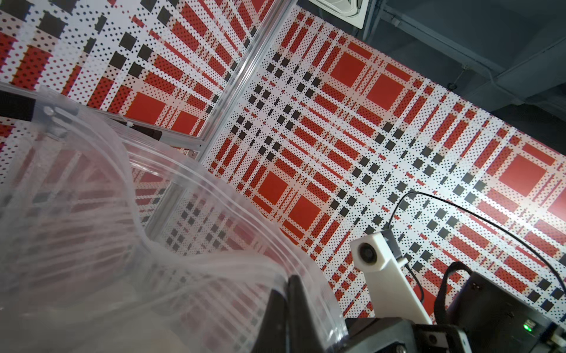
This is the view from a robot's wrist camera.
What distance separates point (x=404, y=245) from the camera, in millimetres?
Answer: 512 millimetres.
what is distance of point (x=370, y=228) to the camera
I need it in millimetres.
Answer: 527 millimetres.
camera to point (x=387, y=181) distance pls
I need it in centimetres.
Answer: 51.9 centimetres.
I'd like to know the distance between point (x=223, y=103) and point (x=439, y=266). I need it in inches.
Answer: 27.9 inches.
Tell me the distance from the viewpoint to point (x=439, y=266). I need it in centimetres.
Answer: 49.7 centimetres.
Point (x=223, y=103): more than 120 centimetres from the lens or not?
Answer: Nope.
